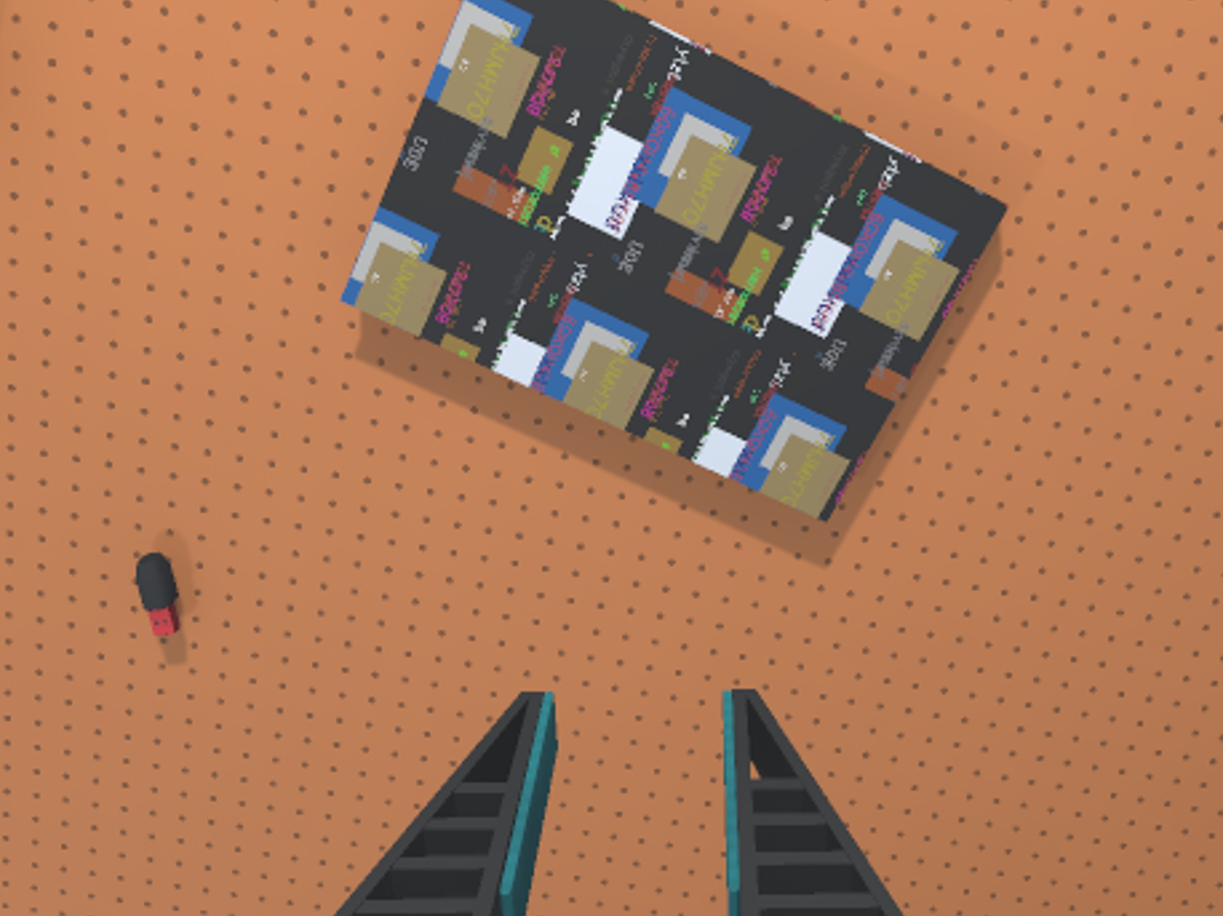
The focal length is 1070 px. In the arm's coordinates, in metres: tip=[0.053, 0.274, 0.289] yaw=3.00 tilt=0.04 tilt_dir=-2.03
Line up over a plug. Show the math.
Plug: at (158, 594)
Where the gripper would land: (671, 302)
Gap right in the image ~ -0.193 m
Gap up in the image ~ -0.109 m
Image right, in the arm's axes = (cos(yaw), sin(yaw)) = (cos(3.00), sin(3.00)) = (-0.990, 0.141)
Image up, in the arm's axes = (-sin(yaw), cos(yaw)) = (-0.141, -0.990)
Move = gap right * image right + gap up * image up = -0.193 * (-0.990, 0.141) + (-0.109) * (-0.141, -0.990) = (0.206, 0.081) m
New position = tip + move = (0.053, 0.274) + (0.206, 0.081) = (0.259, 0.355) m
Distance to move = sqrt(0.206**2 + 0.081**2) = 0.221 m
Already lined up (within 0.02 m)? 0.221 >= 0.02, so no
